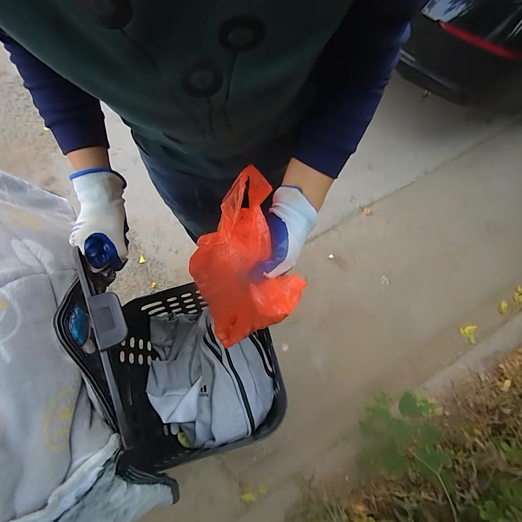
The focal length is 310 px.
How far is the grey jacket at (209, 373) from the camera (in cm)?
70.1
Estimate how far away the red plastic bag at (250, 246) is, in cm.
49.5
